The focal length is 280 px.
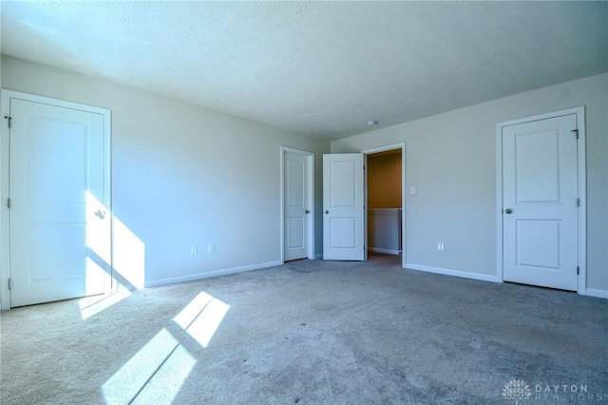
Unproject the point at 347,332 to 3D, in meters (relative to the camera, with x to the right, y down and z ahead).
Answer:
(0.33, 1.00, 2.13)

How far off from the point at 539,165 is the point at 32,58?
5576mm

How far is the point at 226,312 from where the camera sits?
256 cm

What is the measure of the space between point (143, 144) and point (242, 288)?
83.6 inches

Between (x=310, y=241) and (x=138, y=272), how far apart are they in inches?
117

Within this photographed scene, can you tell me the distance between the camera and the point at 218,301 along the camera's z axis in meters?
2.84

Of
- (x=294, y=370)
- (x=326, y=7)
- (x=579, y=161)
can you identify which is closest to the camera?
(x=294, y=370)

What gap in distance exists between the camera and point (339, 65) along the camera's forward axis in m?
2.73

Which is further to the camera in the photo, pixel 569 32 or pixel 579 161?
pixel 579 161

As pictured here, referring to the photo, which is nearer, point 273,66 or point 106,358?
point 106,358

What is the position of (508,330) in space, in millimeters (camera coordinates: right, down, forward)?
(1606, 1002, 2170)

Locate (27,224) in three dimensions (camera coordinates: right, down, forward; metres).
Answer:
(-2.71, 0.22, 2.71)

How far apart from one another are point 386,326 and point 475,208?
2506 millimetres

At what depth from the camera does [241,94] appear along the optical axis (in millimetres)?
3438

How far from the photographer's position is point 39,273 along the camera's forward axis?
109 inches

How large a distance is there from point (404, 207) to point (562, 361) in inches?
119

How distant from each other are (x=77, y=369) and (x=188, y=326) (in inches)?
28.7

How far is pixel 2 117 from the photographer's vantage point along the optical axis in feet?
8.53

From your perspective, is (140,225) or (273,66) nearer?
(273,66)

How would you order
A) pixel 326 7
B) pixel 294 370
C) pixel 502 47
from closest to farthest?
pixel 294 370 < pixel 326 7 < pixel 502 47

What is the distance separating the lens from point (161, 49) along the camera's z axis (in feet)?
8.09

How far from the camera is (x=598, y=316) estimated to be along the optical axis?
2.43m

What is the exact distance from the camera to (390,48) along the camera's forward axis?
244 centimetres
